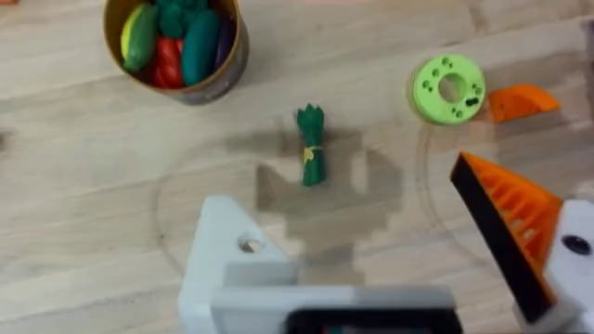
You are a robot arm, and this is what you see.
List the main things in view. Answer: A container of toy vegetables, a toy green bunch with a yellow tie, a lime green ring, orange pieces and white and black gripper parts on a wood-look surface.
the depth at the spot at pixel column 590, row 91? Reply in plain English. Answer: The z-distance from the camera to the spot at pixel column 590, row 91 is 19.5 in.
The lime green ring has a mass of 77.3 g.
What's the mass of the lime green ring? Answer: 77.3 g
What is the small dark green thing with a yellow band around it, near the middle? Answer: It looks like a toy bunch of green vegetables, such as asparagus.
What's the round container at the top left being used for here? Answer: holding toy vegetables
